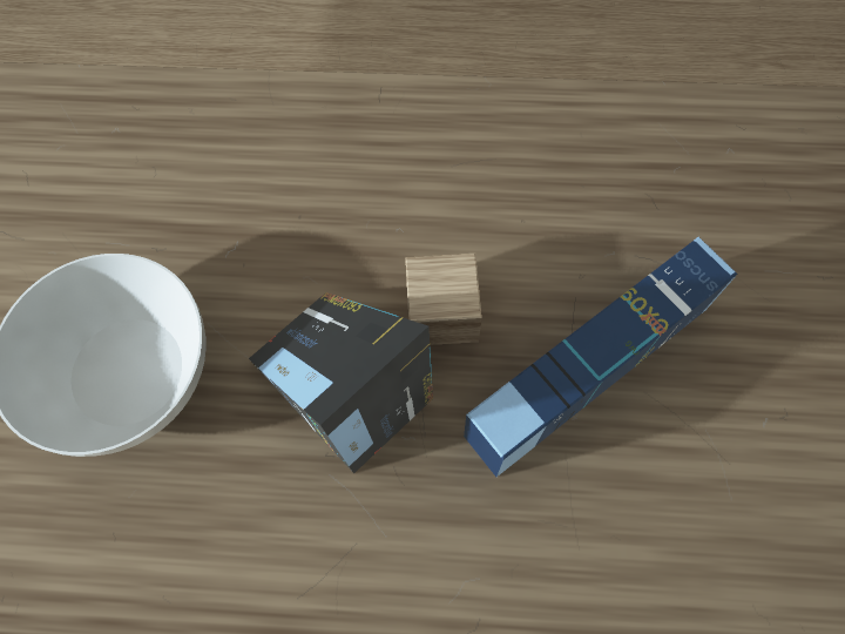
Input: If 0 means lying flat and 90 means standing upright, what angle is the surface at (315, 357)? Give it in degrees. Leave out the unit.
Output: 51
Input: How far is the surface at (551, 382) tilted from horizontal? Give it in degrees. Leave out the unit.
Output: 0
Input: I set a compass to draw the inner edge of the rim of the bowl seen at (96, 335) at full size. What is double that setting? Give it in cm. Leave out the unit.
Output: 8
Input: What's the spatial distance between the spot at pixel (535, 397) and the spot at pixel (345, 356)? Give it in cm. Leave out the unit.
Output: 7
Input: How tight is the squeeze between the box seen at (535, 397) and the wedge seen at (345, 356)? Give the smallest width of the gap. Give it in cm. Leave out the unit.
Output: 2
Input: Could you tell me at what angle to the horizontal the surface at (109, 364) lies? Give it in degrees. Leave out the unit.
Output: 0
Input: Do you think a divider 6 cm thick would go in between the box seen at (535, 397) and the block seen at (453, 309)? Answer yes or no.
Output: No
